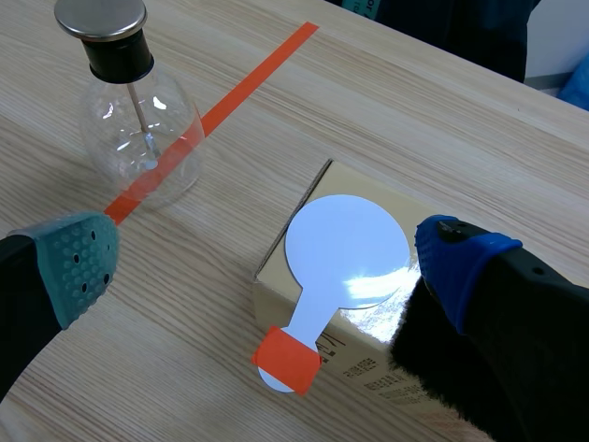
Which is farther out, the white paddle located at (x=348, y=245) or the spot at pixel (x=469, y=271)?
the white paddle located at (x=348, y=245)

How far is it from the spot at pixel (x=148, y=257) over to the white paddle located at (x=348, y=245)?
18.1 centimeters

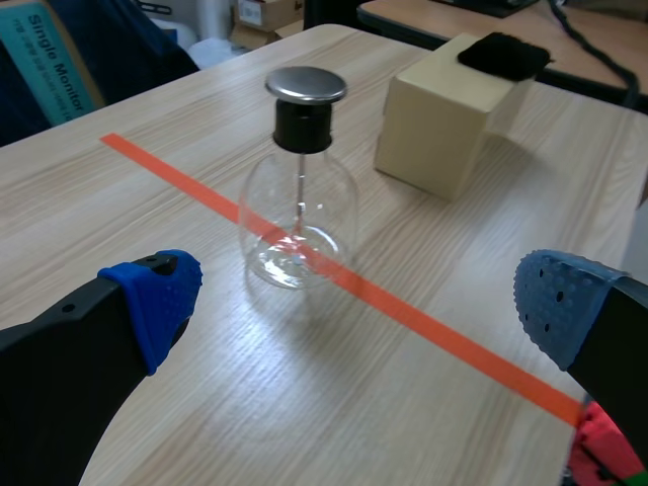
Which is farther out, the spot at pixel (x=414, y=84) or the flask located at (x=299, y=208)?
the spot at pixel (x=414, y=84)

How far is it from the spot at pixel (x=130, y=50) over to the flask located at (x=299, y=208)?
46.2 centimeters

